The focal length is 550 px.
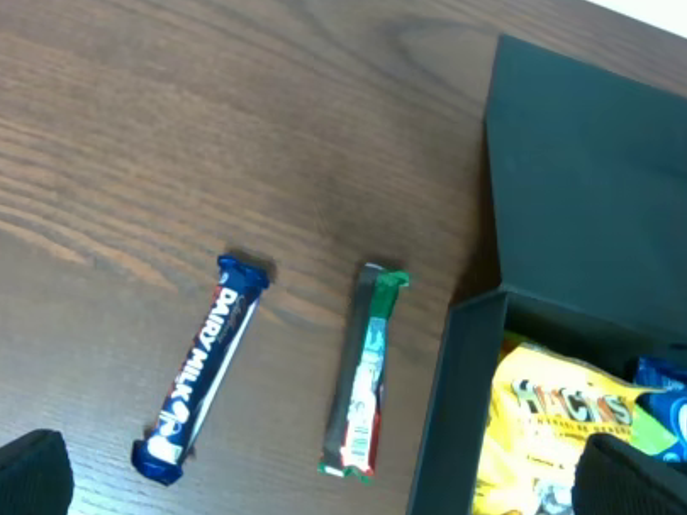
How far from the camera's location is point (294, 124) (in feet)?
1.344

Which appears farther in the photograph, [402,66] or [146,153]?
[402,66]

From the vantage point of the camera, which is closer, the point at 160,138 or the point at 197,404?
the point at 197,404

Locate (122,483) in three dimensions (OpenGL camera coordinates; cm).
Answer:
(-13.6, -14.0, -33.0)

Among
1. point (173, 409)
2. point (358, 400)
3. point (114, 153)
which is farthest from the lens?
point (114, 153)

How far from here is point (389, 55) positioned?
0.441 m

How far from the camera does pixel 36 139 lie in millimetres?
367

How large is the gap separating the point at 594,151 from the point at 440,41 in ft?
0.501

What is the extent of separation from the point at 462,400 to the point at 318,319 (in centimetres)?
10.9

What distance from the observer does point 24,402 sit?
0.329 metres

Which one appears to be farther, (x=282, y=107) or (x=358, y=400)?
(x=282, y=107)

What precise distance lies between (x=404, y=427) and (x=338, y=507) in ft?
0.222

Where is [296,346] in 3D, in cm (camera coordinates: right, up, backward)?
(-3.2, -6.0, -37.2)

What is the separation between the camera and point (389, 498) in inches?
14.25

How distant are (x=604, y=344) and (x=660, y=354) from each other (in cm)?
3.5

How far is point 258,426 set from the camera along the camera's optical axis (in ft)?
1.164

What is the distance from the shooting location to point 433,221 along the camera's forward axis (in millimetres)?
415

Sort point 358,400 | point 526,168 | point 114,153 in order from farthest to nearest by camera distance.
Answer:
point 526,168 → point 114,153 → point 358,400

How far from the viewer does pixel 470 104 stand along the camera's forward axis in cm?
44.5

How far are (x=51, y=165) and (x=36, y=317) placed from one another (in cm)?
10.4

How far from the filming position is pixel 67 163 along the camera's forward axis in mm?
368

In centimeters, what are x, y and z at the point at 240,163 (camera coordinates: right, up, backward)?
(-7.5, 6.8, -39.4)

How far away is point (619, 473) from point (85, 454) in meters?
0.330
